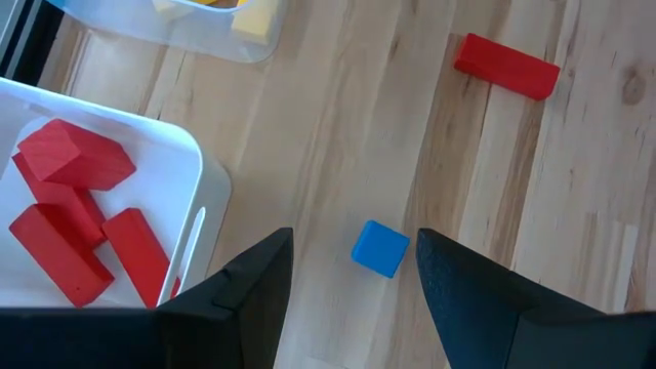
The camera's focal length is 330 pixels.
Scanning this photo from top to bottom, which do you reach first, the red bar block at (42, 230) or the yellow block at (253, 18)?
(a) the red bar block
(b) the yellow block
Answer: b
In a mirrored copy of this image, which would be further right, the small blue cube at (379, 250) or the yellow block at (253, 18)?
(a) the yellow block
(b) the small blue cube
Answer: a
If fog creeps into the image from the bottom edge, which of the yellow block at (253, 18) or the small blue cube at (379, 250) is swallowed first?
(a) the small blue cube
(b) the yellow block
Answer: a
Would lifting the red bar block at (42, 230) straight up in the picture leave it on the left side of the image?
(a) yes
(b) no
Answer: a
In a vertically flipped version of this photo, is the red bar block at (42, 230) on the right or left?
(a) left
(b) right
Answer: a
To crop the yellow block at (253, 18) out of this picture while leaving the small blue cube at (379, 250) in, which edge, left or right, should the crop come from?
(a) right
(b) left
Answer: b
